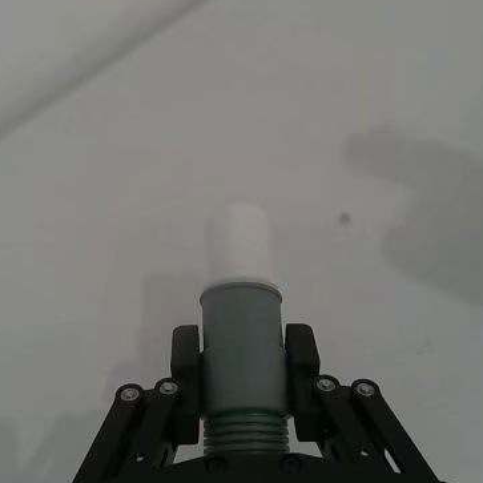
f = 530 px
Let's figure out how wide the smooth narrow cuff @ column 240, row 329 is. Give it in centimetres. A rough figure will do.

2

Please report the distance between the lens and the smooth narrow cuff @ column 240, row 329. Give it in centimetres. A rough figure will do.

15

